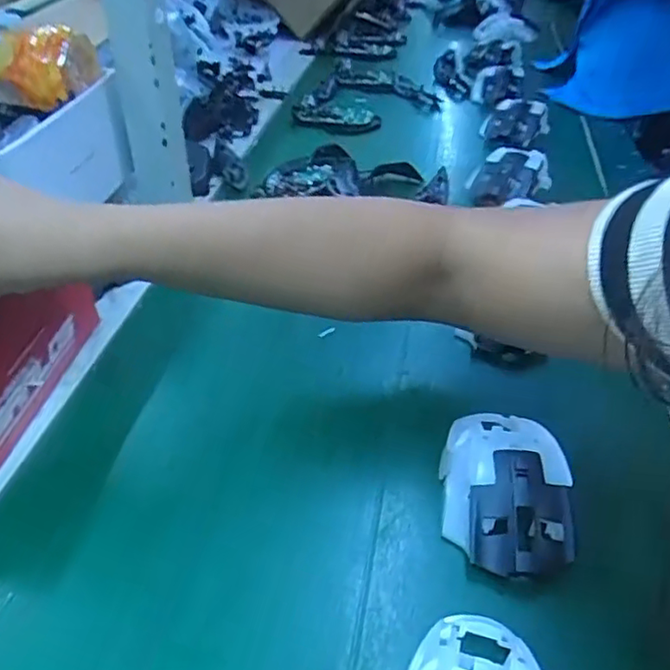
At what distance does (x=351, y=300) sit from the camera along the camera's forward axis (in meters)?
0.375

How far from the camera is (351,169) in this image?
0.670 metres

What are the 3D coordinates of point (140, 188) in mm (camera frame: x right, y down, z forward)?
(-193, -141, 609)

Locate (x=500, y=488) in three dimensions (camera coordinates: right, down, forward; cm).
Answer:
(8.7, 8.2, 32.1)

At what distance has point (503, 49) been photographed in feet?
3.161

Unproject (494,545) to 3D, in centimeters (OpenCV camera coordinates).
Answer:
(8.2, 10.9, 31.1)

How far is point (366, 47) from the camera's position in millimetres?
1080

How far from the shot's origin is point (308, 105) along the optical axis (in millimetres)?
823

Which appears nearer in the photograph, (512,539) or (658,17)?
(512,539)

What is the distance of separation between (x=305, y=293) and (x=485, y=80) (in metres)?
0.617

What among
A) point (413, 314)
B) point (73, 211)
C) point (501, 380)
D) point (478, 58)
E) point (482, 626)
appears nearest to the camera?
point (482, 626)

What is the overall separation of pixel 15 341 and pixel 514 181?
0.477m

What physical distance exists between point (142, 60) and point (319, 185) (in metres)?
0.210

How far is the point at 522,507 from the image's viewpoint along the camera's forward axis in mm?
314

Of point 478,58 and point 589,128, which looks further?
point 478,58

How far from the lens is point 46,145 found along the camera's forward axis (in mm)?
579

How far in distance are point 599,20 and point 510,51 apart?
8.14 inches

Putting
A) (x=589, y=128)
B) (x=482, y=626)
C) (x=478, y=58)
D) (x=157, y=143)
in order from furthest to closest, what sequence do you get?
(x=478, y=58), (x=589, y=128), (x=157, y=143), (x=482, y=626)

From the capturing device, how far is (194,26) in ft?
3.513

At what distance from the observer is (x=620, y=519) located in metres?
0.404

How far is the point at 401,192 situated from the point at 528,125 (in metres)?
0.176

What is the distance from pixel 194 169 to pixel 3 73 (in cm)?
20.4

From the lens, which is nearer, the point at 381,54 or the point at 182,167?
the point at 182,167
